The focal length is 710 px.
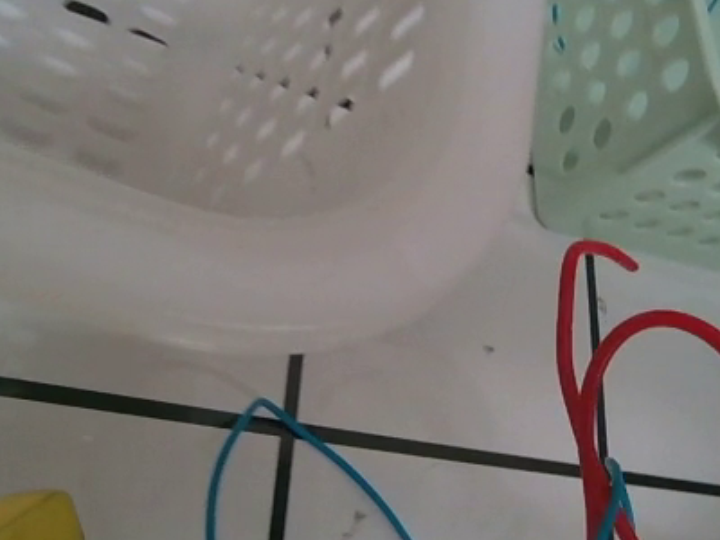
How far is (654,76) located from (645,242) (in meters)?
0.07

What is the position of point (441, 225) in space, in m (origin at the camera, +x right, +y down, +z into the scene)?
(0.009, -0.005, 0.081)

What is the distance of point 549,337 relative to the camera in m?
0.22

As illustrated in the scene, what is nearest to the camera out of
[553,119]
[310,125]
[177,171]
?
[310,125]

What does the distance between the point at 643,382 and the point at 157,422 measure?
0.15 metres

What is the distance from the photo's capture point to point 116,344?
164 mm

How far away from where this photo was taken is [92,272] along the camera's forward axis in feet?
0.20

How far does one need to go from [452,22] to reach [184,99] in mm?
111

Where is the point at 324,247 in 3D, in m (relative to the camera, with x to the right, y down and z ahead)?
(-0.003, -0.002, 0.071)

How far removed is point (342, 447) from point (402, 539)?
2.7 centimetres

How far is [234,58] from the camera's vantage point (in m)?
0.20

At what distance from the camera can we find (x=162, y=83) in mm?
189

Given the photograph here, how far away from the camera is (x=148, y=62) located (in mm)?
189

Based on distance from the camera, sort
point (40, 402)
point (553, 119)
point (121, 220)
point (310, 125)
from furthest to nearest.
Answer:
point (553, 119) → point (40, 402) → point (310, 125) → point (121, 220)

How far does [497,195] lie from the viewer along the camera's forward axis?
0.285 feet

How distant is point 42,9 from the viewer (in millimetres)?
183

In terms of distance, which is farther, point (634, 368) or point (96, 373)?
point (634, 368)

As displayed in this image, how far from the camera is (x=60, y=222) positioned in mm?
61

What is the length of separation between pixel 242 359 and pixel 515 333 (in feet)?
0.28

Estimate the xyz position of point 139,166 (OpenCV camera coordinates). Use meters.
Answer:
(-0.053, -0.025, 0.178)

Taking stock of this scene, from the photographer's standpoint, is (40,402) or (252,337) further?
(40,402)
